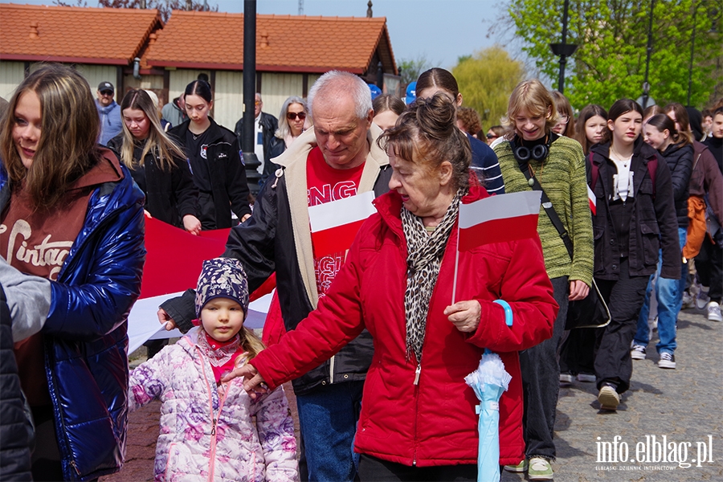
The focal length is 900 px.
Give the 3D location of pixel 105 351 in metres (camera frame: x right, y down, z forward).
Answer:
(-0.92, 0.40, 3.24)

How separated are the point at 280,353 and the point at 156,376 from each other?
73cm

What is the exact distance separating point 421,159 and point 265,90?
31.2 m

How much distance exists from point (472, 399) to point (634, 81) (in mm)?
34316

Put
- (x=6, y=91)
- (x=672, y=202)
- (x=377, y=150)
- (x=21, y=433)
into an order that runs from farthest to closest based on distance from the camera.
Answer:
(x=6, y=91) → (x=672, y=202) → (x=377, y=150) → (x=21, y=433)

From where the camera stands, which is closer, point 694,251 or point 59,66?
point 59,66

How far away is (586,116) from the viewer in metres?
8.77

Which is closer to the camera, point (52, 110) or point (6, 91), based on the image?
point (52, 110)

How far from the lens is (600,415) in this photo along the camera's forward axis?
286 inches

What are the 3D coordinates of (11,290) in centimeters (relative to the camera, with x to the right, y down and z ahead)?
(-105, 15, 271)

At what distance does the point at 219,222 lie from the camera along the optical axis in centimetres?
802

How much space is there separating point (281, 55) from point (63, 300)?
104 ft

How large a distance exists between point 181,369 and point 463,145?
1.56 metres

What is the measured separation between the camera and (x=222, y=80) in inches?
1350

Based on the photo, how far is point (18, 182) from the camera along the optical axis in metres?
3.27

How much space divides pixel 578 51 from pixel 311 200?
112 feet

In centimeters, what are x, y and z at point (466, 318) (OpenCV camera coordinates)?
(35, 26, 303)

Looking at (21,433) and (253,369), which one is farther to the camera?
(253,369)

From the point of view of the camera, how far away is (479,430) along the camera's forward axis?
3113 mm

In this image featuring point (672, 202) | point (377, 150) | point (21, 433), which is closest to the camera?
point (21, 433)

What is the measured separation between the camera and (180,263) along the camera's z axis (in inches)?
260

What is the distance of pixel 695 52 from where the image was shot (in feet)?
126

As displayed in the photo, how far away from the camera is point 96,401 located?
123 inches
